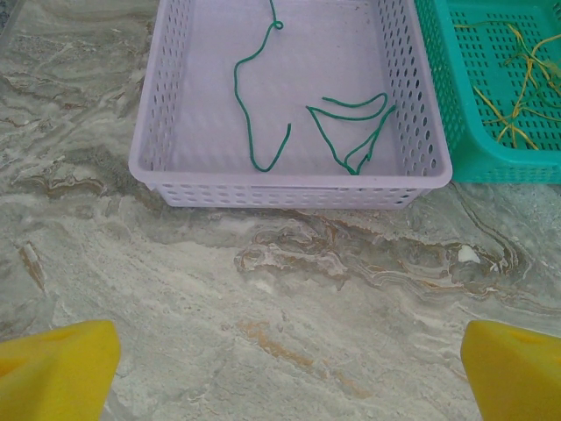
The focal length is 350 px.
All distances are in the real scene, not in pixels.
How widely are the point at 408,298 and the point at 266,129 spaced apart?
0.22 metres

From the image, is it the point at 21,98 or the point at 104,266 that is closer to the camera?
the point at 104,266

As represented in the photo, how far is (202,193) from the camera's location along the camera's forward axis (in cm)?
29.8

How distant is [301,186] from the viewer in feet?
0.87

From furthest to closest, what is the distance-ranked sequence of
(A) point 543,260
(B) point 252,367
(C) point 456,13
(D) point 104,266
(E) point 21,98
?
1. (C) point 456,13
2. (E) point 21,98
3. (A) point 543,260
4. (D) point 104,266
5. (B) point 252,367

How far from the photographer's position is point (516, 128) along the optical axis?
384mm

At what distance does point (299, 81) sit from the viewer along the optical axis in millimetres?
403

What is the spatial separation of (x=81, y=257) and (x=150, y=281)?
6.8 centimetres

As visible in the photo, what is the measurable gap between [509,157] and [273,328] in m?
0.23

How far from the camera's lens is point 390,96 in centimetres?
38.8

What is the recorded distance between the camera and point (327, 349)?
294 millimetres

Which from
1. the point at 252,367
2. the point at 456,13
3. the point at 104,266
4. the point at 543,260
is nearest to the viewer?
the point at 252,367

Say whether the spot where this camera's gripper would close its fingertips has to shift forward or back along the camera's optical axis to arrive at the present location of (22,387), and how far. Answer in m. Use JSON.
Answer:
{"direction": "back", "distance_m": 0.030}

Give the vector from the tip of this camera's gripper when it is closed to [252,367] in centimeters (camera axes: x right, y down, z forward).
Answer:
(-2.9, 9.4, 19.2)

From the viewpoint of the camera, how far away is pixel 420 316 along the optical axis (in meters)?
0.31

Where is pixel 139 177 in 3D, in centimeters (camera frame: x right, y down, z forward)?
(-10.8, -2.5, 25.6)

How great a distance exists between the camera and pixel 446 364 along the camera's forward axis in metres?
0.29

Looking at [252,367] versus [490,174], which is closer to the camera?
[252,367]

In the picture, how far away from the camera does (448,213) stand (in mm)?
350

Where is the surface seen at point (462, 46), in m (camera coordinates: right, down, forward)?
(0.229, -0.212, 0.439)

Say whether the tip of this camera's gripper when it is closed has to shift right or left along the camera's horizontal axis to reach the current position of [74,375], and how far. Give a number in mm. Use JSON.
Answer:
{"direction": "left", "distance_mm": 49}

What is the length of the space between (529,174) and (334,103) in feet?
0.68

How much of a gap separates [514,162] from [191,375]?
302 millimetres

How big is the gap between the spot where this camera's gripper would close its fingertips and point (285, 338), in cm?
21.5

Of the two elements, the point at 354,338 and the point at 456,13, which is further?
the point at 456,13

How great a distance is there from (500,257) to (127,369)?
355 mm

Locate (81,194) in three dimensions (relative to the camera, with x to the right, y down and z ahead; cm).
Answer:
(-20.0, -1.7, 33.5)
